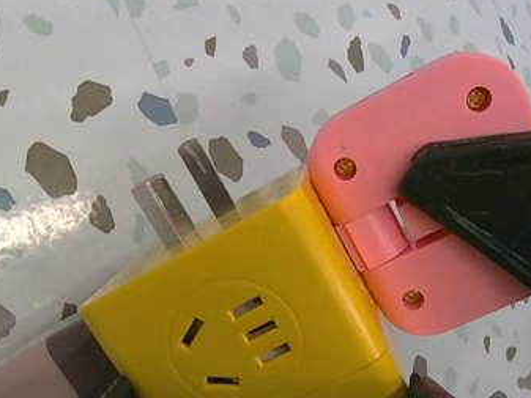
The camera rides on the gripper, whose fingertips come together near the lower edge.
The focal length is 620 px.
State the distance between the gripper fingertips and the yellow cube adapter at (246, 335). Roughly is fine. I'd put it at 2 centimeters.
